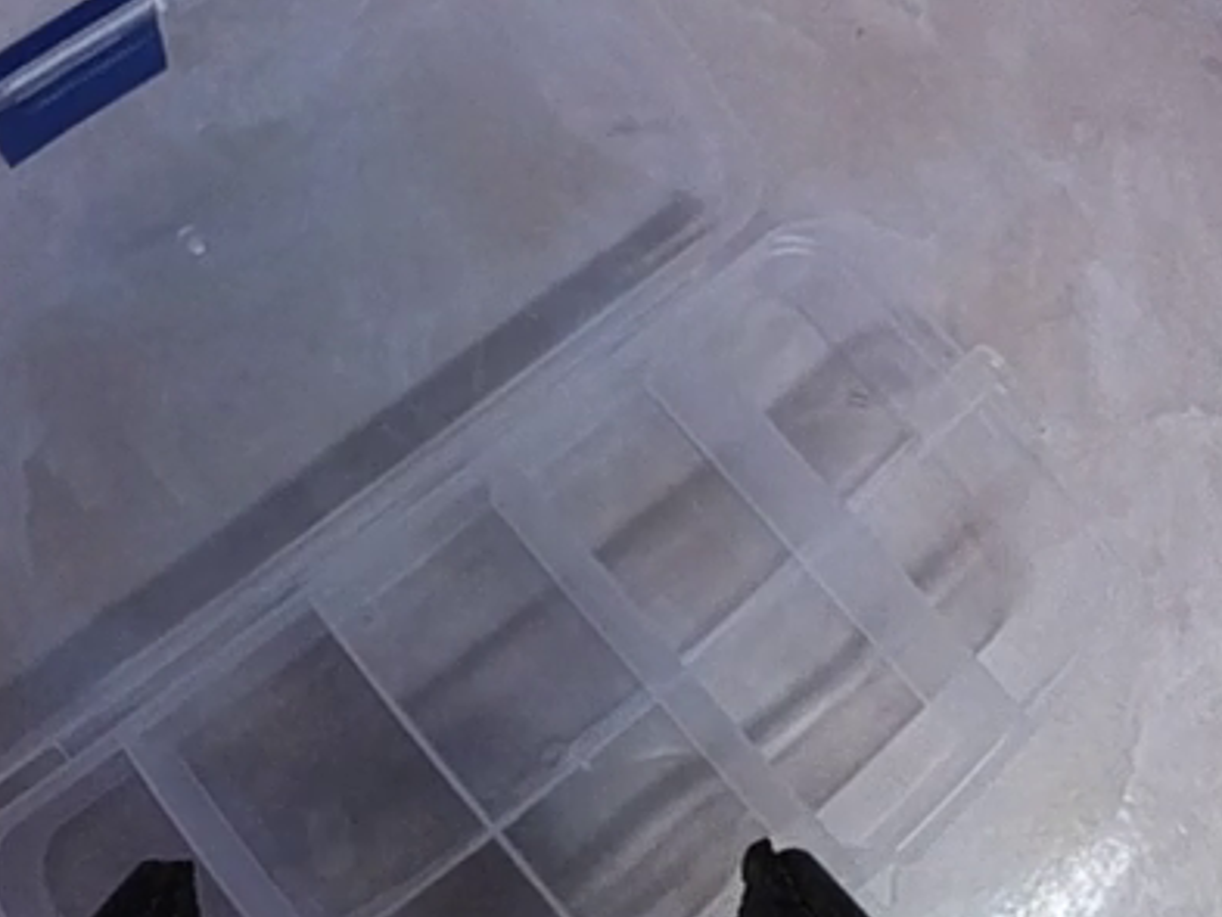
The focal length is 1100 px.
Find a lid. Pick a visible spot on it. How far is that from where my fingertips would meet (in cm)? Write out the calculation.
Where the fingertips would meet: pixel (474, 908), depth ≈ 9.4 cm
Lid: pixel (10, 411), depth ≈ 13.4 cm
Ahead = object depth - fingertip depth = 13.4 - 9.4 = 4.0 cm
Right of the fingertips ≈ -6.0 cm
Down from the fingertips ≈ -4.5 cm
Distance = sqrt(ahead^2 + right^2 + down^2) = sqrt(4.0^2 + (-6.0)^2 + (-4.5)^2) = 8.5 cm
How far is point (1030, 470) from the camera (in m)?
0.14
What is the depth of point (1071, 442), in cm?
14.2
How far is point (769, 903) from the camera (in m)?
0.09
